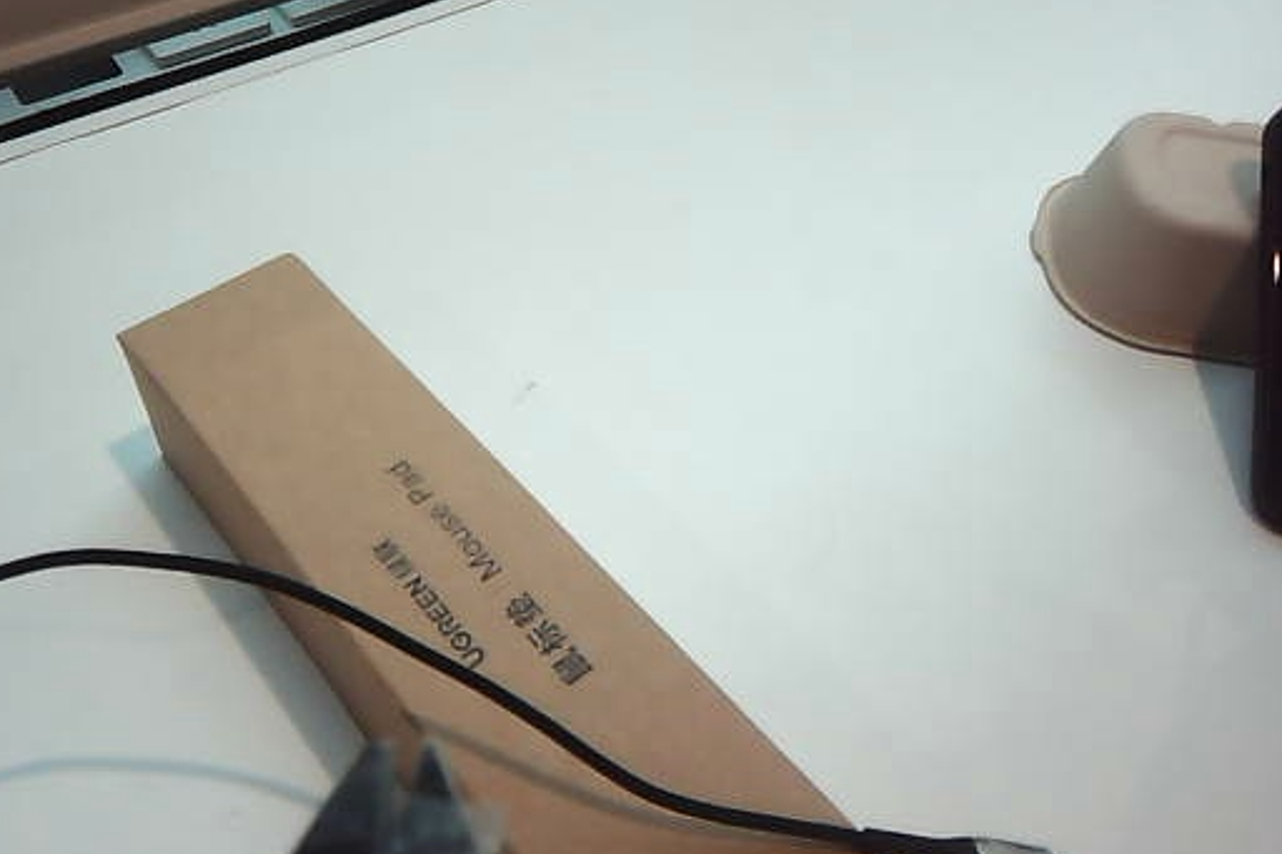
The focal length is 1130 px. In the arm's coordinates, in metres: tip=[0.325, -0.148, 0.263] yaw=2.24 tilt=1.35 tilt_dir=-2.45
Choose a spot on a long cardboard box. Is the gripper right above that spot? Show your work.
Long cardboard box: pixel (517, 644)
Where the gripper would land: below the picture
Gap right in the picture: about 0.000 m
Gap up in the picture: about 0.118 m
Picture right, in the arm's axes = (cos(yaw), sin(yaw)) = (cos(2.24), sin(2.24)) = (-0.620, 0.784)
Picture up, in the arm's axes = (-sin(yaw), cos(yaw)) = (-0.784, -0.620)
Move = gap right * picture right + gap up * picture up = 0.000 * (-0.620, 0.784) + 0.118 * (-0.784, -0.620) = (-0.093, -0.073) m
Target = tip + move = (0.325, -0.148) + (-0.093, -0.073) = (0.232, -0.221) m
Length of the move = sqrt((-0.093)^2 + (-0.073)^2) = 0.118 m
Lined up (within 0.02 m)? 0.118 >= 0.02, so no
